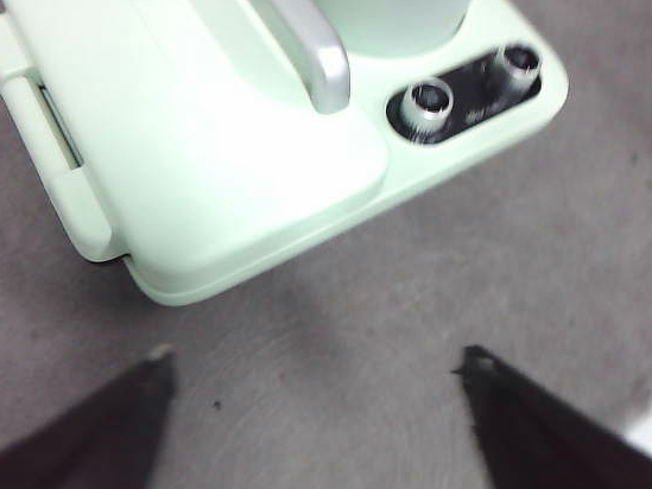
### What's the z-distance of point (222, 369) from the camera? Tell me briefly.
Close to 34.7 centimeters.

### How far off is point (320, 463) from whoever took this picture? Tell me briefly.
Estimated at 33.3 centimeters.

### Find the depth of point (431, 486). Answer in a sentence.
It's 33.7 centimeters away.

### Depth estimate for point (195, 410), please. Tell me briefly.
Roughly 33.5 centimeters.

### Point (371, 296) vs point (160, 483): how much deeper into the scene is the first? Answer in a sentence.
Point (371, 296) is 6.6 centimeters farther back.

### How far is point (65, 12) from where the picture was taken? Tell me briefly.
33.5 centimeters or so.

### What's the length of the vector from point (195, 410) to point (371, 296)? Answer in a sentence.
My estimate is 13.9 centimeters.

